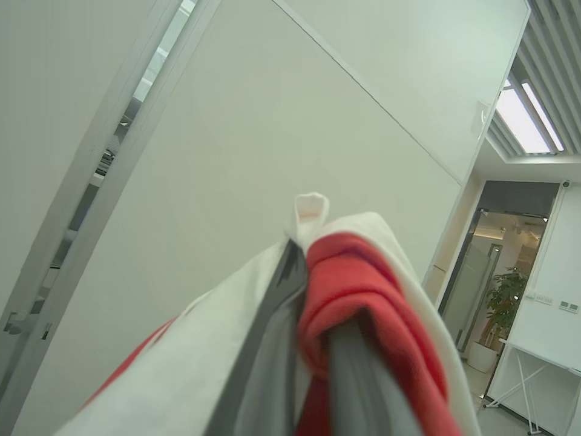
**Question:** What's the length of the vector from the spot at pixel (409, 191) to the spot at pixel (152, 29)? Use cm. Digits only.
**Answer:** 73.1

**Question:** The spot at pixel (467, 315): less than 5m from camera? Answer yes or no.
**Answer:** Yes

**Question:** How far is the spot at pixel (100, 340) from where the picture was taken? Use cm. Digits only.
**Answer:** 55.2

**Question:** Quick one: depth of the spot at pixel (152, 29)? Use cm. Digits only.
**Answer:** 50.2

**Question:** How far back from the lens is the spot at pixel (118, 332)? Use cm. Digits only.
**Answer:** 56.4

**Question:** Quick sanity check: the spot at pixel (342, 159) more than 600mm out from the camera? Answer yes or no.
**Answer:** Yes

